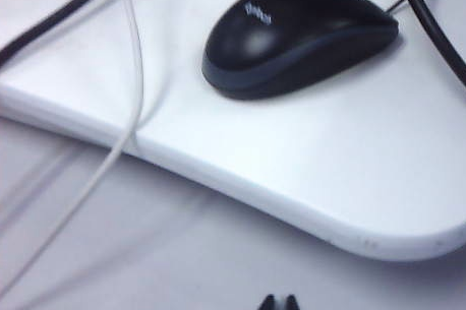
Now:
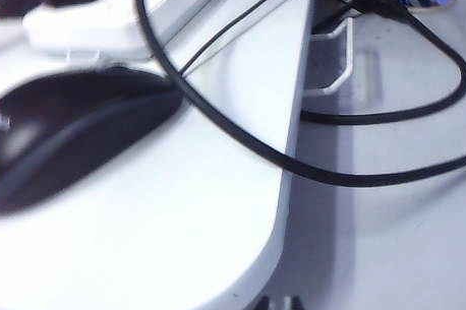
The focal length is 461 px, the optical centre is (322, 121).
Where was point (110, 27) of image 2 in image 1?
out of view
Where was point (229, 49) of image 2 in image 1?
out of view
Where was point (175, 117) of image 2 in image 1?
[388, 51]
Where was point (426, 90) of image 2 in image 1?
out of view
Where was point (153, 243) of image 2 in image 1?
[380, 164]
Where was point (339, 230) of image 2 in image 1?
out of view
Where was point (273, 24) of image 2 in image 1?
out of view
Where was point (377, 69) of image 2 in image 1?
out of view
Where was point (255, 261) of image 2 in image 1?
out of view
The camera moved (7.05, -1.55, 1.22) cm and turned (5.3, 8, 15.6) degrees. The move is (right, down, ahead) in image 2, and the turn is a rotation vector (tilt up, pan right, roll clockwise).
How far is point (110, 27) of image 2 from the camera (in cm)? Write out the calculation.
Same point in image 1: out of view, so can't triangulate
Depth ≈ 28.8 cm
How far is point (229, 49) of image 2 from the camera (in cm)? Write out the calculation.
Same point in image 1: out of view, so can't triangulate
Depth ≈ 30.5 cm
